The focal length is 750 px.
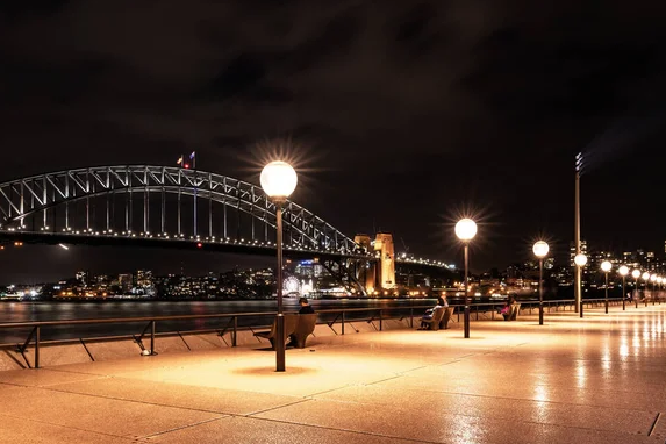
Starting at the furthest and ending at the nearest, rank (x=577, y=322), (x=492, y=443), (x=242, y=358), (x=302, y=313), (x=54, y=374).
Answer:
(x=577, y=322) → (x=302, y=313) → (x=242, y=358) → (x=54, y=374) → (x=492, y=443)

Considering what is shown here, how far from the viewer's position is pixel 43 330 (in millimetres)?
63369

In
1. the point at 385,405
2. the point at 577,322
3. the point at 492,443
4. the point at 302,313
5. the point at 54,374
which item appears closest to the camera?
the point at 492,443

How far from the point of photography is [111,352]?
478 inches

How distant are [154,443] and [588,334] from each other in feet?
48.6

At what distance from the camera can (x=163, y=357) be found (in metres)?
12.2

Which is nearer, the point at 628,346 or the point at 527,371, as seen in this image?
the point at 527,371

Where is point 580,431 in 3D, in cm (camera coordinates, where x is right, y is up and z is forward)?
(208, -176, 627)

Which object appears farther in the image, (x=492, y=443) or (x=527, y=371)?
(x=527, y=371)

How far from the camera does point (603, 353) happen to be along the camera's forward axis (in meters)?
13.0

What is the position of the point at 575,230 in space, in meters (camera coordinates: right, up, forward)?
(10.88, -0.39, 33.44)

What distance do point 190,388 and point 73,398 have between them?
4.21ft

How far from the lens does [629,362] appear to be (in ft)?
38.2

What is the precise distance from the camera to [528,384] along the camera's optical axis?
902cm

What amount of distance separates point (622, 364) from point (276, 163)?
6.03 m

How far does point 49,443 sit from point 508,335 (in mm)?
13607

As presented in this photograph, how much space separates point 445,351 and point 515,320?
44.5 feet

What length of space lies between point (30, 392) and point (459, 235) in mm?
11677

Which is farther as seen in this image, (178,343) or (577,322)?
(577,322)

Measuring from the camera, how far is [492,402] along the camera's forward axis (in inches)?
302

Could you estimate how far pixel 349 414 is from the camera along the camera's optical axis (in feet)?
23.0

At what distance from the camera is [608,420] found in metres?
6.78

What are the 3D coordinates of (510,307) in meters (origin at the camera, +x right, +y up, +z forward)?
(6.19, -2.98, 26.00)
